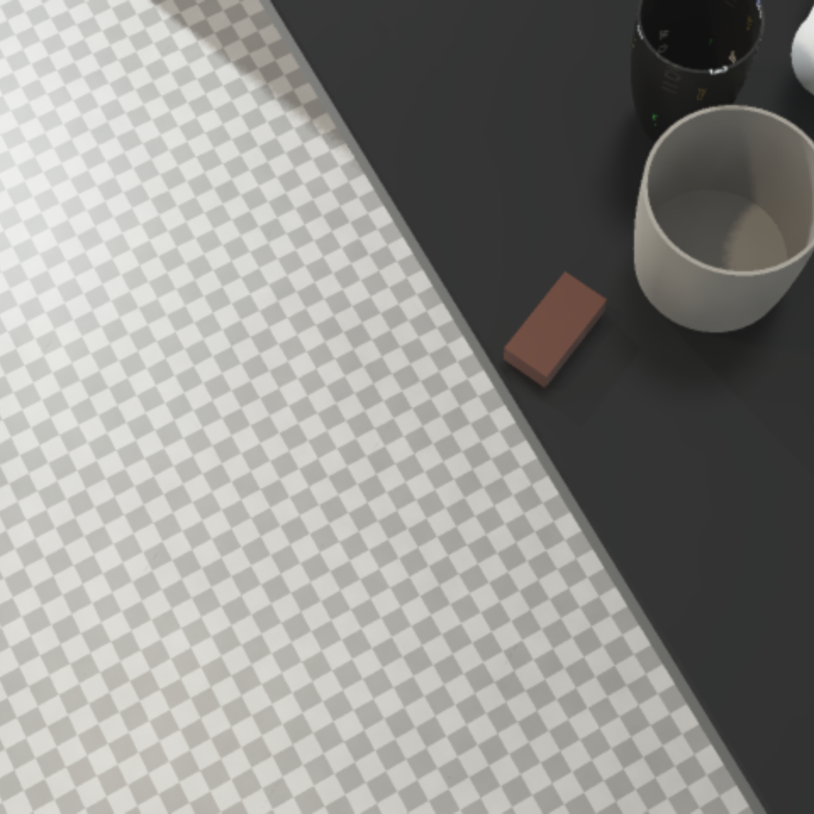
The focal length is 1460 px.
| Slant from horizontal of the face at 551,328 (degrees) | 0° |
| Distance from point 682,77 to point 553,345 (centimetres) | 13.2 centimeters |
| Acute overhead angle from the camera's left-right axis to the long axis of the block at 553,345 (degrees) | 52° |
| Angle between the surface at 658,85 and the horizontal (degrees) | 88° |
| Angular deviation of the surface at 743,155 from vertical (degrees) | 3° |
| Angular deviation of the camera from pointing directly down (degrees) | 19° |
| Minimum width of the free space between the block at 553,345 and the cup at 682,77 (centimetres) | 8.4 centimeters |
